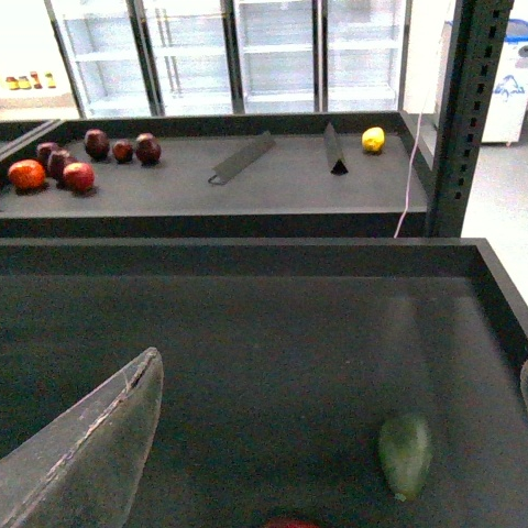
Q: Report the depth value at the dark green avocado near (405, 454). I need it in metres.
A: Approximately 0.466 m
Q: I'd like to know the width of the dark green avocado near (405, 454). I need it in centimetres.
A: Approximately 5.7 cm
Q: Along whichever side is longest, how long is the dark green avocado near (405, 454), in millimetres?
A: Approximately 88 mm
